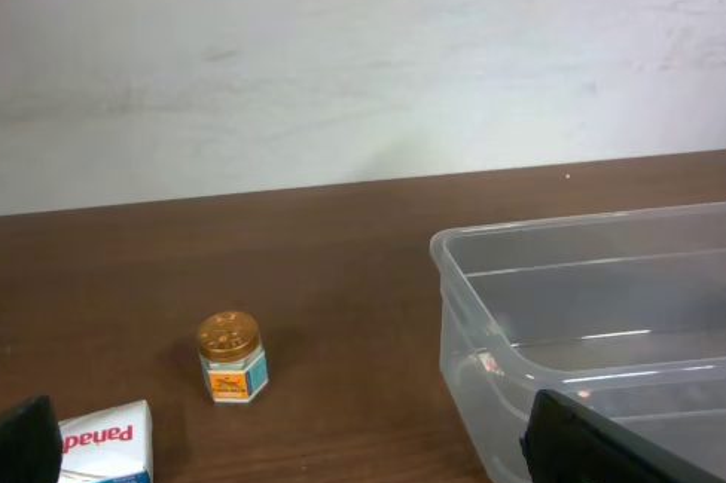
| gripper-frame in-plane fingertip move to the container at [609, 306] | 212 mm right, 107 mm down. |
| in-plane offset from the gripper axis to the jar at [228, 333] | 43 mm left, 107 mm down. |
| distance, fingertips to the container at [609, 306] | 313 mm. |
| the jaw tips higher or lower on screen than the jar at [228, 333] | Lower. |
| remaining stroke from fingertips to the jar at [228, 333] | 174 mm. |
